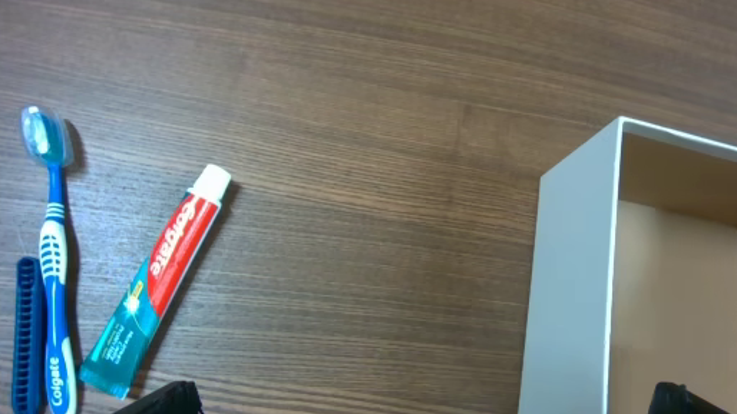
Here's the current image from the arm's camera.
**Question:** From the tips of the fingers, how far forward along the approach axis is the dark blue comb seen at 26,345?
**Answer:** about 134 mm

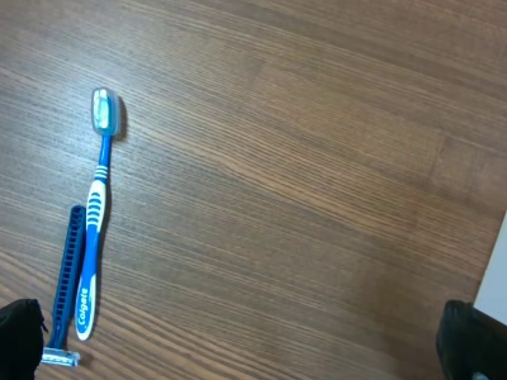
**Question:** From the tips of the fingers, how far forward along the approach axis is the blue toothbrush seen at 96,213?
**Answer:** about 193 mm

